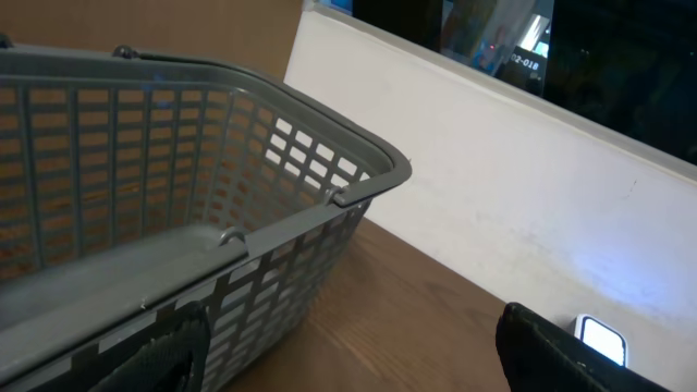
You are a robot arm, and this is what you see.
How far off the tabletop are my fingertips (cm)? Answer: 32.4 cm.
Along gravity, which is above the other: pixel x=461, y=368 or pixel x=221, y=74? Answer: Pixel x=221, y=74.
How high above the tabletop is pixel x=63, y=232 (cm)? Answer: 8.6 cm.
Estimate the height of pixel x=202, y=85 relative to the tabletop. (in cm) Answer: 24.9 cm.
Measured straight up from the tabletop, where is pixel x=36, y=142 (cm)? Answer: 19.4 cm.
